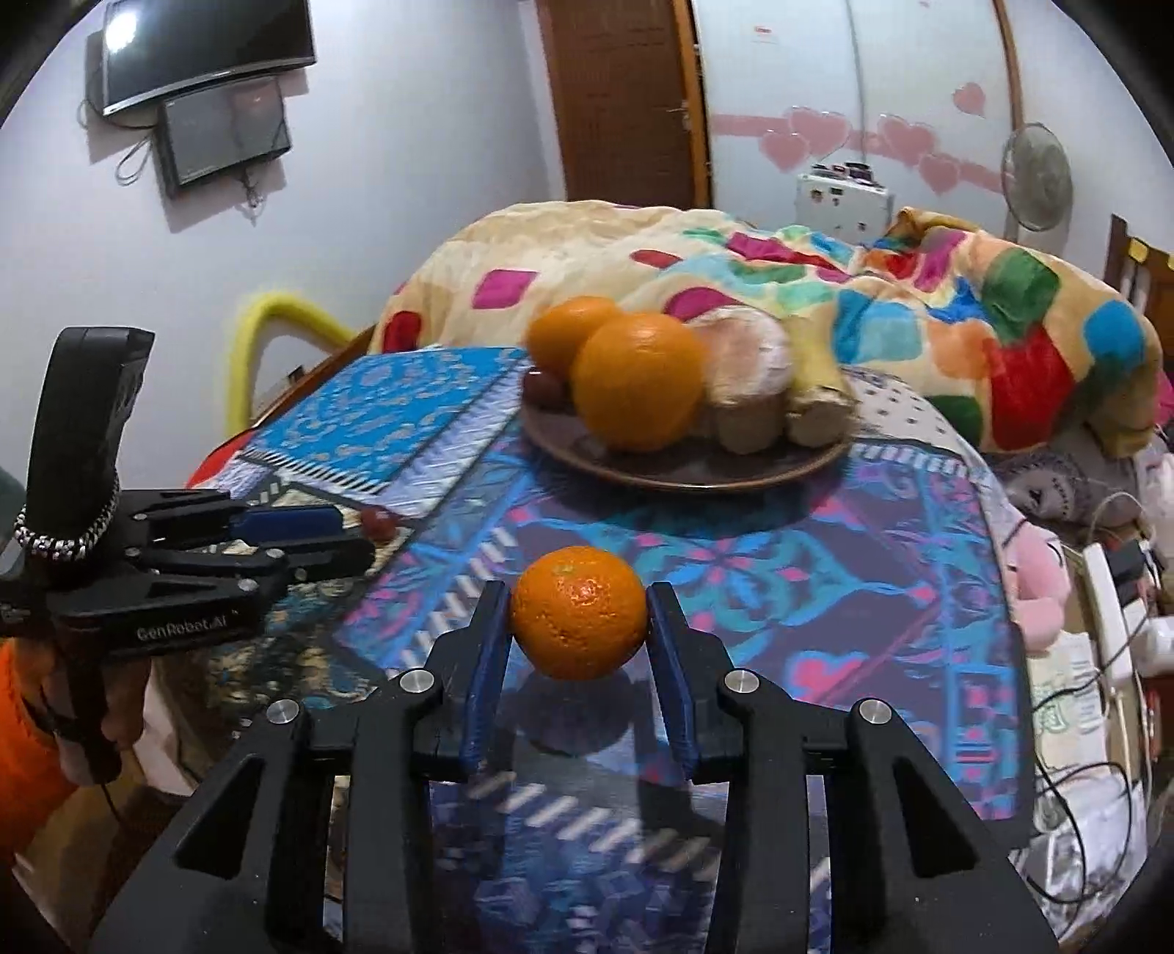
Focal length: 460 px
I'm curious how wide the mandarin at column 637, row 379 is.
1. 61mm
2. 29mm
1. 61mm

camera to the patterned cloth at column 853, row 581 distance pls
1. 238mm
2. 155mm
2. 155mm

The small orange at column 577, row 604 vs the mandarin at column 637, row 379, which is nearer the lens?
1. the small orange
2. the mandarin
1. the small orange

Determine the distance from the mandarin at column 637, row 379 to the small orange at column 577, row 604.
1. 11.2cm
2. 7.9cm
1. 11.2cm

